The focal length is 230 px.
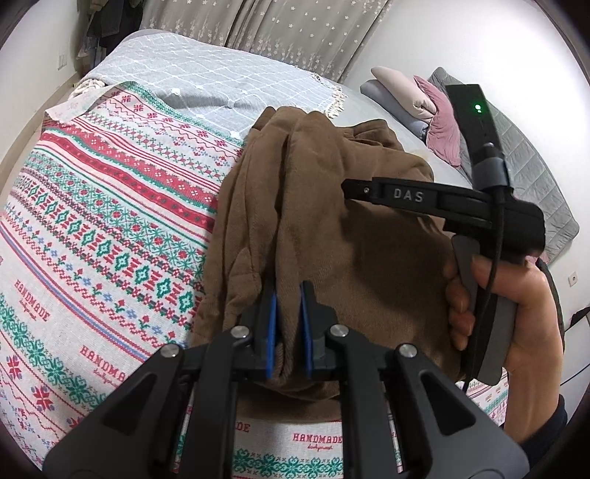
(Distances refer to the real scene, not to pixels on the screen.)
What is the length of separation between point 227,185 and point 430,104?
1497mm

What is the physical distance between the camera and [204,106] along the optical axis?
31.4 centimetres

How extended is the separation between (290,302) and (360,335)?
0.121 feet

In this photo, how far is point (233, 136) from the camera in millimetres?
295

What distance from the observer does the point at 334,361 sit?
6.5 centimetres

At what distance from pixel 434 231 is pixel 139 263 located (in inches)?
9.29

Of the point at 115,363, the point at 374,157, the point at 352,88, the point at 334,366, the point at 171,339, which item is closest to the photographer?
the point at 334,366

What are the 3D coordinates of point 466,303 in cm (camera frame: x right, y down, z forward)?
(12.9, 5.1, 11.8)

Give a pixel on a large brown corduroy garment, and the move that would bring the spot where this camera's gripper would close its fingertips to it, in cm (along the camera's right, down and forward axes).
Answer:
[332, 228], offset (2.9, -3.7, 1.0)

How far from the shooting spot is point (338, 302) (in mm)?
121

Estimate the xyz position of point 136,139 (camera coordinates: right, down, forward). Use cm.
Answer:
(-17.4, -10.8, 20.4)

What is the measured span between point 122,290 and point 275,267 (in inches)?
4.04

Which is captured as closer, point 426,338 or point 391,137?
point 426,338

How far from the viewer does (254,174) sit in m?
0.152

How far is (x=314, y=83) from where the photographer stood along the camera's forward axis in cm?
80.2

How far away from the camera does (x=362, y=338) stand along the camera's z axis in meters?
0.070

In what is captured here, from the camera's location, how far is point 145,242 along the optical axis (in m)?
0.145

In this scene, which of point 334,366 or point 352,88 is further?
point 352,88

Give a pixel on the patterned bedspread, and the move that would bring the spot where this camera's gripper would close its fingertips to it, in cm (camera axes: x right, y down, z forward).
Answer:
(92, 228), offset (-14.8, -3.7, -0.6)

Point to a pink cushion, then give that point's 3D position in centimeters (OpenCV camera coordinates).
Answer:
(423, 107), at (85.0, -77.6, 105.1)
